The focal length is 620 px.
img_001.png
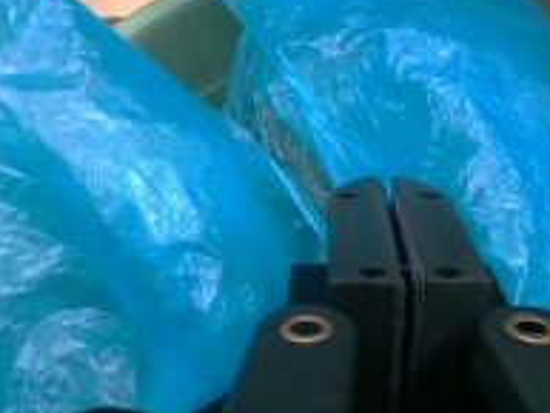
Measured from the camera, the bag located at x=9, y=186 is 13.8 centimeters away.
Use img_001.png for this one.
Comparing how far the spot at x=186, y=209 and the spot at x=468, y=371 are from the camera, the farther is the spot at x=186, y=209.
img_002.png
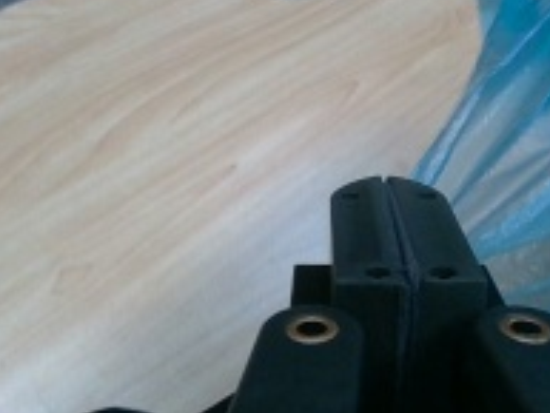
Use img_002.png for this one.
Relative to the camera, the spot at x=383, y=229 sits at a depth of 9.6 centimeters.
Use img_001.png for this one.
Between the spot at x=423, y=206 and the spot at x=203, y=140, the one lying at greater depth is the spot at x=203, y=140.
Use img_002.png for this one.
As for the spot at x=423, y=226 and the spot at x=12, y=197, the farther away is the spot at x=12, y=197.
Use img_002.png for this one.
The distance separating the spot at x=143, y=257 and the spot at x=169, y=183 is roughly 4.6 centimeters.
